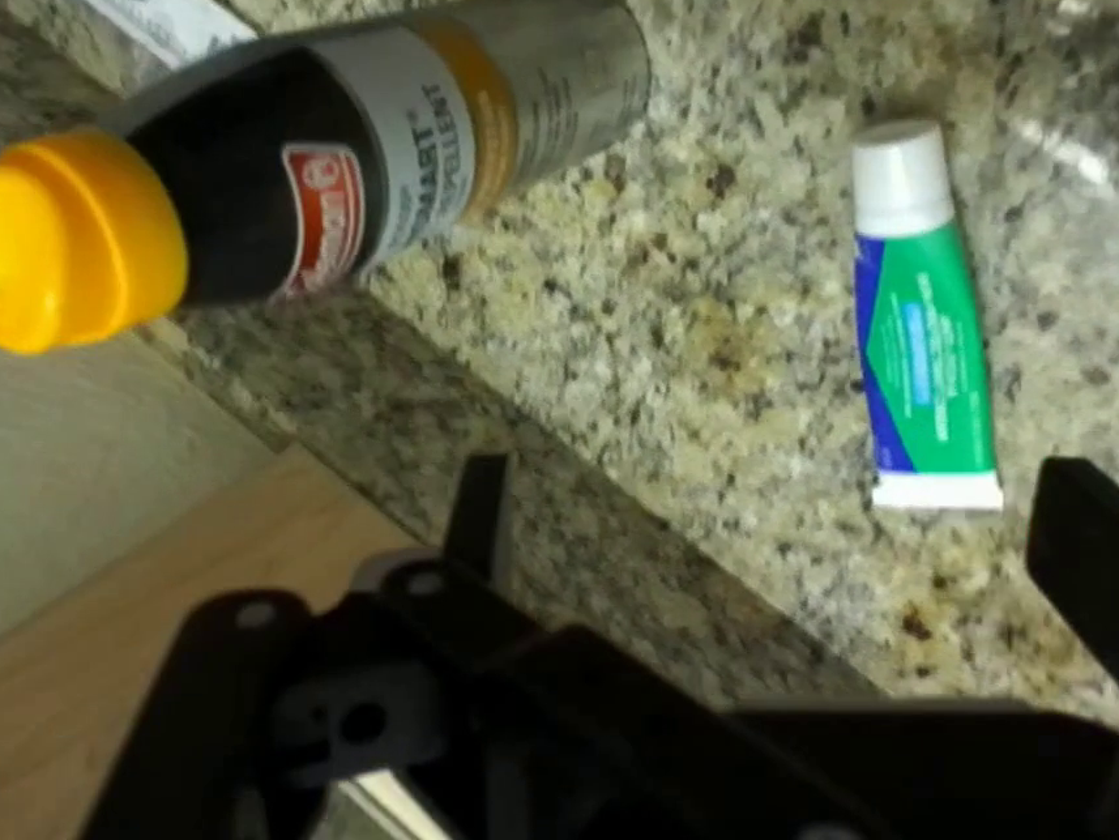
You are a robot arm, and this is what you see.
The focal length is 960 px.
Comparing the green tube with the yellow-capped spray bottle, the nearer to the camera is the yellow-capped spray bottle.
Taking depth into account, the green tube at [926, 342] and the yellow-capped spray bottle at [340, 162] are 0.17 meters apart.
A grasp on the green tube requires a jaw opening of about 0.03 meters.
